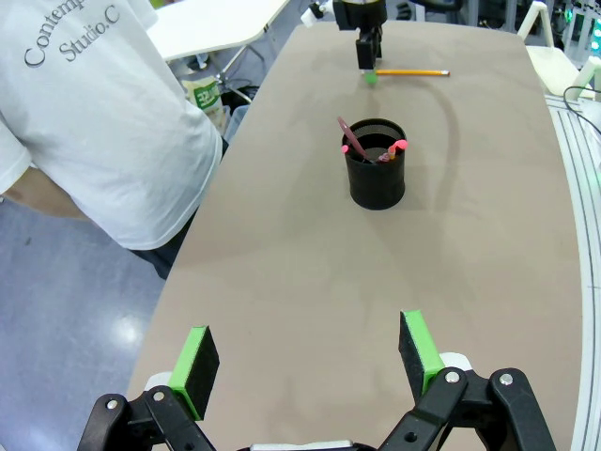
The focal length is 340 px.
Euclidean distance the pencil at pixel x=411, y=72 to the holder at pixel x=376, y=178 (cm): 34.2
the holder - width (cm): 7.3
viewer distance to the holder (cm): 42.0
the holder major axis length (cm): 12.8
